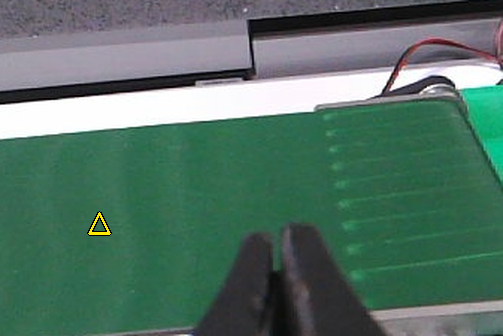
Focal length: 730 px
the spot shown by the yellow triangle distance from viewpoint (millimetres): 320
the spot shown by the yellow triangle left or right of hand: left
